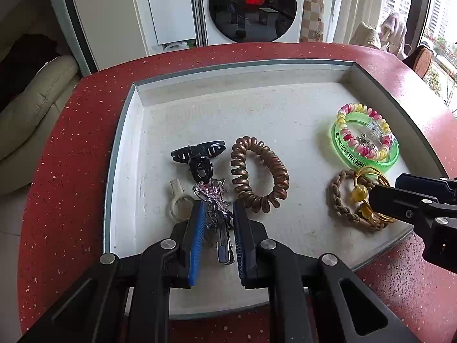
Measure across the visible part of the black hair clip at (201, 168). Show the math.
Actual size ≈ 3.0 cm
Edge pixels: (197, 144), (205, 183)
Size in pixels = √((205 - 197)² + (183 - 144)²) = 40 px
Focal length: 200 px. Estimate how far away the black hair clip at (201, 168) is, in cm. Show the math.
Depth = focal length × actual size / size in pixels = 200 × 3.0 / 40 = 15.0 cm
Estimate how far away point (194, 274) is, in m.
0.071
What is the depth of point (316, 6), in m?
0.879
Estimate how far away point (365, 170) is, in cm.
13.4
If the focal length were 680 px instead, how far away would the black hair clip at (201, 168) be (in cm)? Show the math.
Depth = focal length × actual size / size in pixels = 680 × 3.0 / 40 = 51.0 cm
